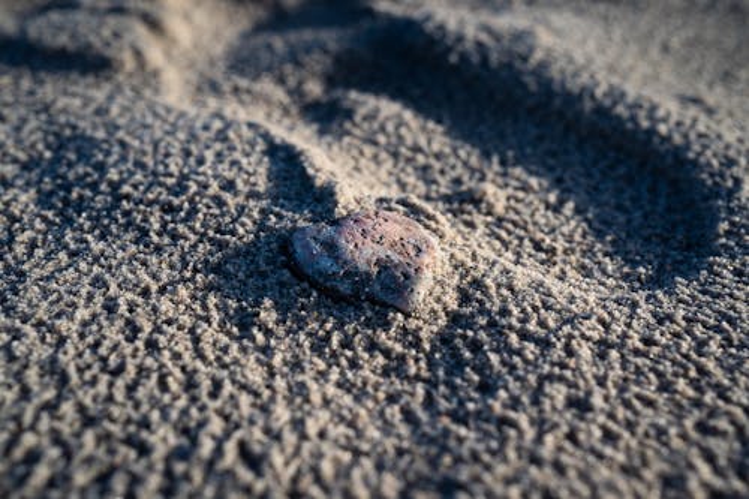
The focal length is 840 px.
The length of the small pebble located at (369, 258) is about 30 mm.
